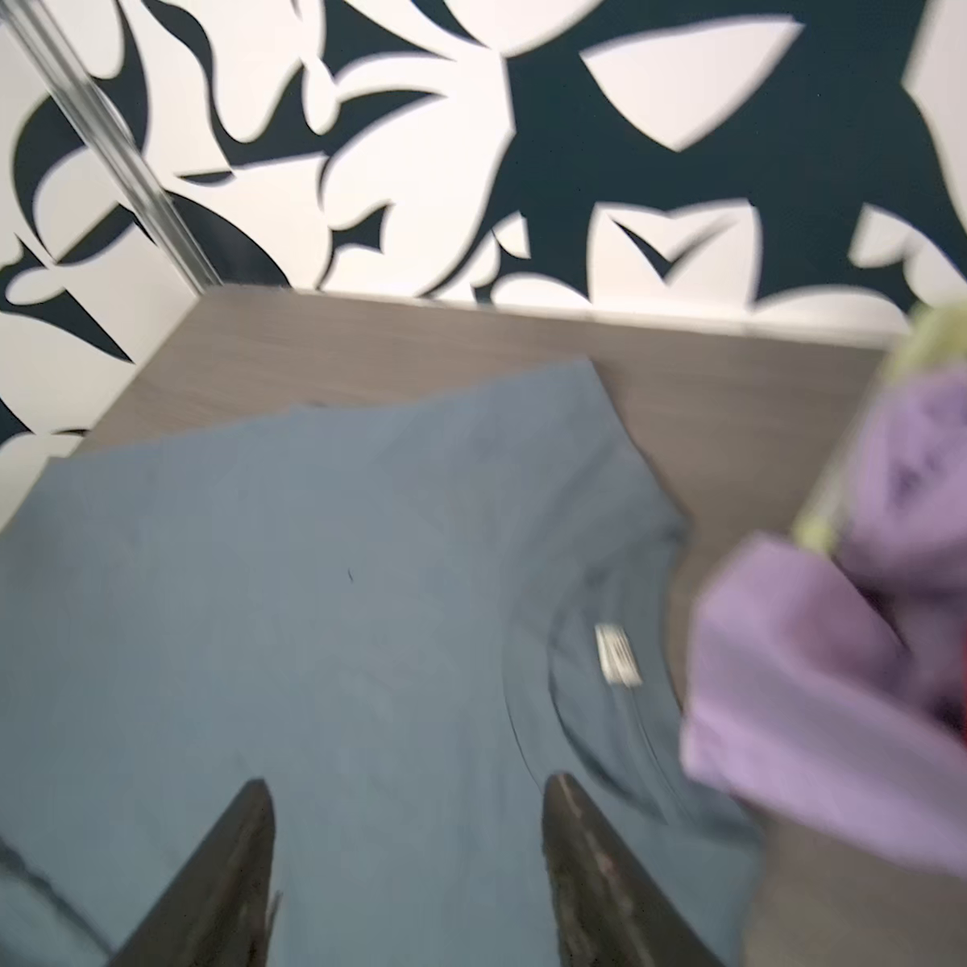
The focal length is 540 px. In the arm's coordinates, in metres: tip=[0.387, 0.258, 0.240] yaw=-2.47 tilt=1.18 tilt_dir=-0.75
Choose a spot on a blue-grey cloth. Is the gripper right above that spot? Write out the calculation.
Blue-grey cloth: pixel (307, 599)
Spot straight below the gripper: (567, 897)
Error right in the image ≈ -0.155 m
Error up in the image ≈ 0.173 m
Image right, in the arm's axes = (cos(yaw), sin(yaw)) = (cos(-2.47), sin(-2.47)) = (-0.783, -0.622)
Image up, in the arm's axes = (-sin(yaw), cos(yaw)) = (0.622, -0.783)
Move = error right * image right + error up * image up = -0.155 * (-0.783, -0.622) + 0.173 * (0.622, -0.783) = (0.229, -0.039) m
Target = tip + move = (0.387, 0.258) + (0.229, -0.039) = (0.616, 0.219) m
Distance to move = sqrt(0.229^2 + (-0.039)^2) = 0.232 m
Lined up (within 0.02 m)? 0.232 >= 0.02, so no
